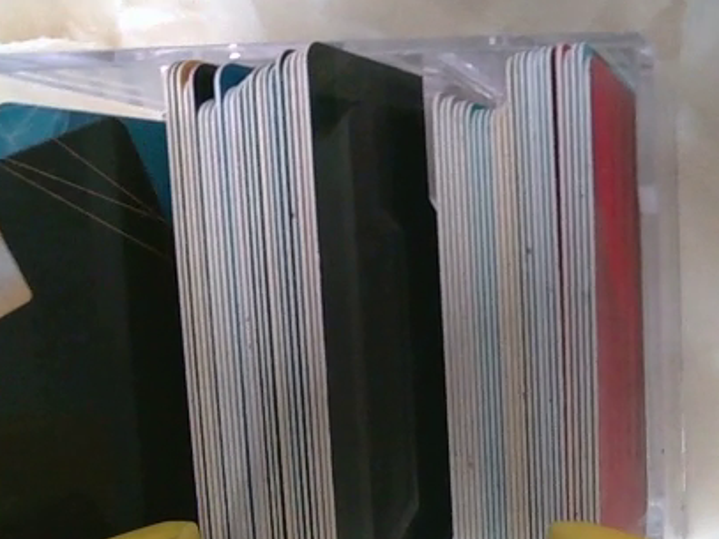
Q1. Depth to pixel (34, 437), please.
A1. 84 mm from the camera.

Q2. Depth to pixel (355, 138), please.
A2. 94 mm from the camera.

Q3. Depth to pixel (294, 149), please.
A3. 88 mm from the camera.

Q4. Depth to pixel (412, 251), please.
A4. 102 mm from the camera.

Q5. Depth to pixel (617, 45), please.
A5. 150 mm from the camera.

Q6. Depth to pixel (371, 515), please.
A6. 93 mm from the camera.

